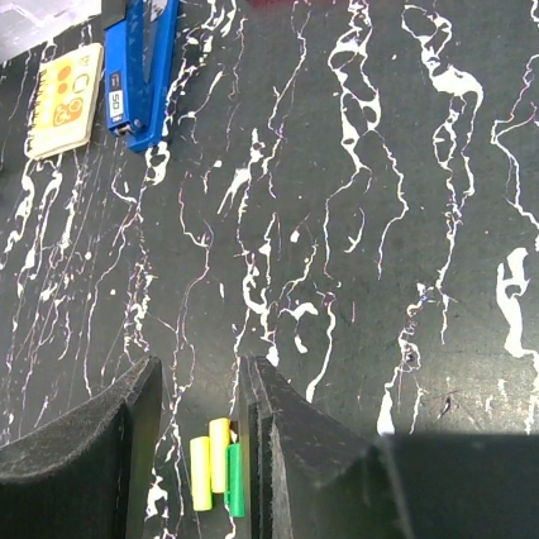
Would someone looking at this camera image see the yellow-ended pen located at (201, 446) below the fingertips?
yes
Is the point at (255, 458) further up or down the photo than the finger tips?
down
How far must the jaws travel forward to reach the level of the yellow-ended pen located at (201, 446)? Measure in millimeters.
45 mm
